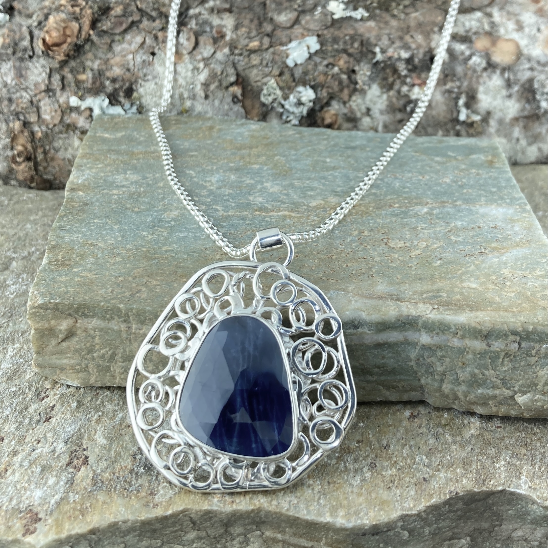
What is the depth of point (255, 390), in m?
0.120
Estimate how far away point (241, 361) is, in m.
0.120
